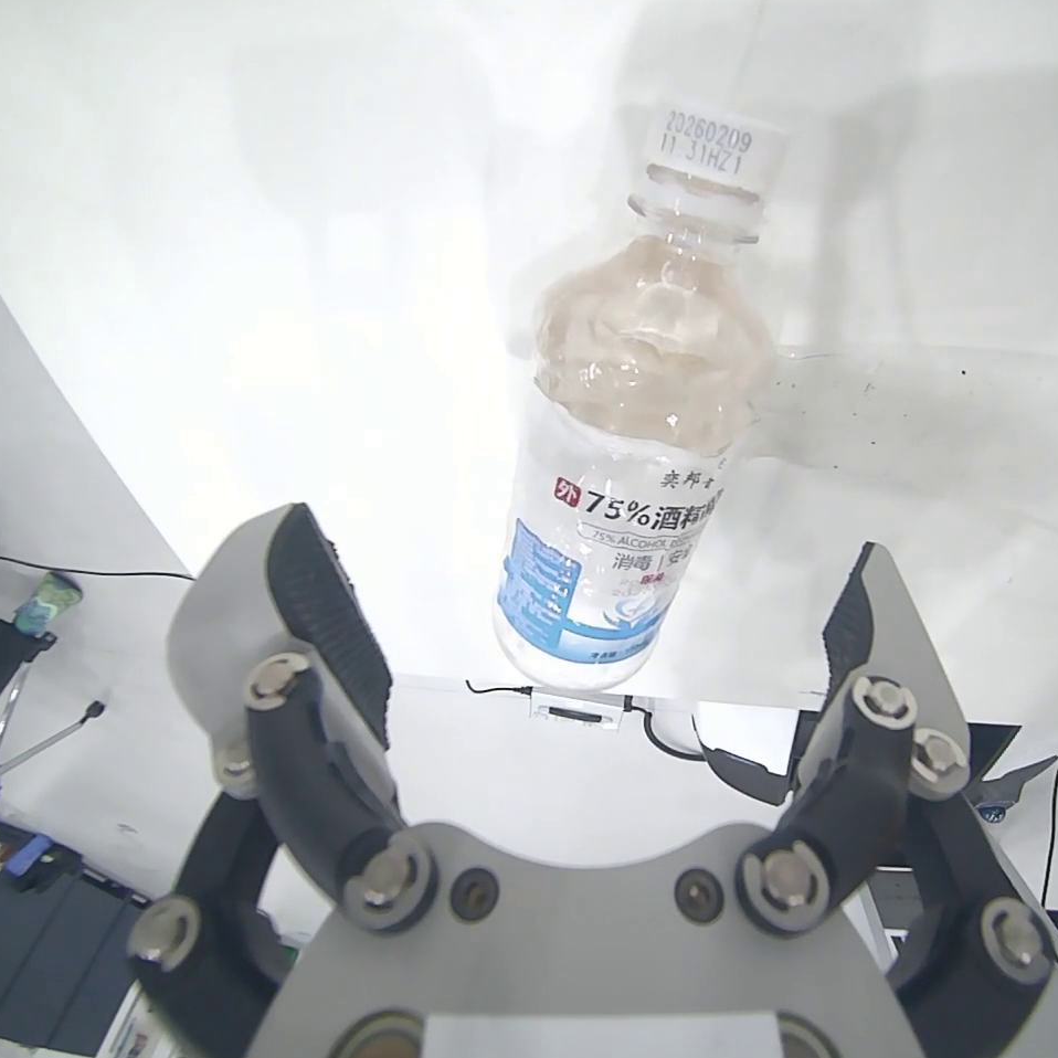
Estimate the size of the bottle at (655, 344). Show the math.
Physical span ≈ 16.6 cm
Edges: (602, 688), (693, 107)
Span in the image = √((693 − 602)² + (688 − 107)²) = 588 px
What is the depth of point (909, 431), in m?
0.18
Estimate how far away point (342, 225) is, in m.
0.16
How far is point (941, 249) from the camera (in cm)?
14.2
